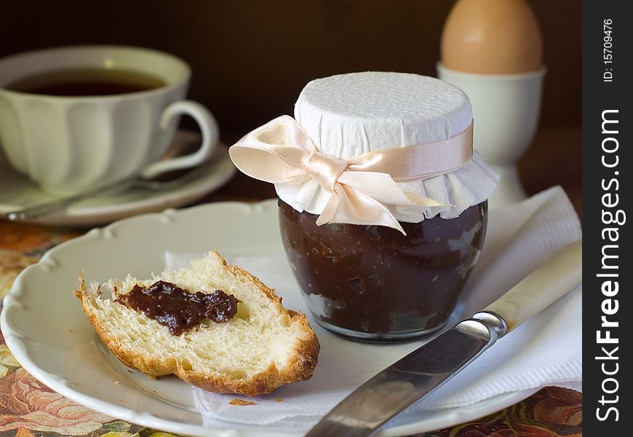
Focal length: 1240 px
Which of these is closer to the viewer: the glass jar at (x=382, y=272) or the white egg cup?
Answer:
The glass jar, I think.
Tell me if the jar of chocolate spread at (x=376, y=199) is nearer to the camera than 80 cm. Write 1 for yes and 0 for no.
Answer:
1
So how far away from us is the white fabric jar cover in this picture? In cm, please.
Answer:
Approximately 42.2 cm.
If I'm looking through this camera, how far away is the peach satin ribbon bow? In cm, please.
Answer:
42.4 cm or so.
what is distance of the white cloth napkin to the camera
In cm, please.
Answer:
Close to 42.4 cm.
